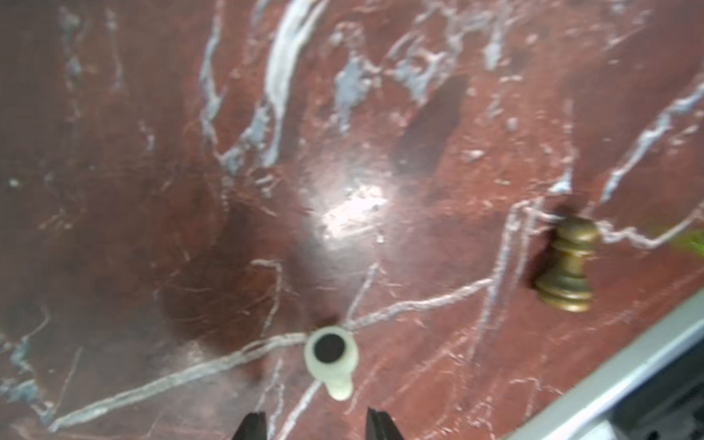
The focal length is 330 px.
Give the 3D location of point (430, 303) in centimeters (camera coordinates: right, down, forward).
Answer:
(2.6, 2.7, 11.5)

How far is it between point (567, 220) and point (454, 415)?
83 mm

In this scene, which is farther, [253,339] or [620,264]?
[620,264]

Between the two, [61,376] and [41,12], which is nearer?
[41,12]

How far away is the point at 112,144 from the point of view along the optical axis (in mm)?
71

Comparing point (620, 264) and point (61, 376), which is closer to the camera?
point (61, 376)

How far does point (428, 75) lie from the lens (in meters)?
0.091

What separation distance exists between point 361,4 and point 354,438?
133 mm

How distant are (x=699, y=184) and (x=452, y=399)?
0.116 m

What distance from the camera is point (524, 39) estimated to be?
0.316 feet

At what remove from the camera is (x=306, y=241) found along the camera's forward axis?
9.3cm

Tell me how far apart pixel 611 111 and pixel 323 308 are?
4.13 inches

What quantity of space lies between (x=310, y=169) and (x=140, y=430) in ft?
0.308

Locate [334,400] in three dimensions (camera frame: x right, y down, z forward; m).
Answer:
(-0.007, 0.061, 0.115)

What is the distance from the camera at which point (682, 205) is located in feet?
0.449

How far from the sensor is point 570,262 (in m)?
0.116

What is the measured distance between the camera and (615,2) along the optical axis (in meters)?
0.101

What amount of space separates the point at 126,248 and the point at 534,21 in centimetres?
12.0

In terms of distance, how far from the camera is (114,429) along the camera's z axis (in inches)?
3.61

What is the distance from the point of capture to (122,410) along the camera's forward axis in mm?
91

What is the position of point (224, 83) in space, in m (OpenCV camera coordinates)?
(-0.030, -0.029, 0.075)

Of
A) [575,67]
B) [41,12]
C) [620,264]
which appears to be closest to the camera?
[41,12]

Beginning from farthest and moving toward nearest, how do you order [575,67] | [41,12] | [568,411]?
[568,411] > [575,67] > [41,12]
